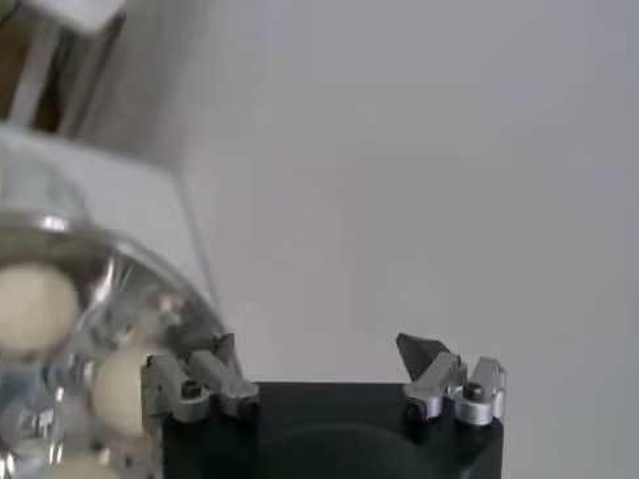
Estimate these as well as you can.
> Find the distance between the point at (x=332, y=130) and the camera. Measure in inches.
About 22.9 inches
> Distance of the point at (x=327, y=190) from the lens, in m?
About 0.576 meters
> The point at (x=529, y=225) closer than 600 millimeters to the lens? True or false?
True
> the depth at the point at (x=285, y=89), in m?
About 0.678 meters
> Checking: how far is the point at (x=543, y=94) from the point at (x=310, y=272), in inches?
About 13.1 inches
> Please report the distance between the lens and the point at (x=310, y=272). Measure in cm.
About 57.9 centimeters
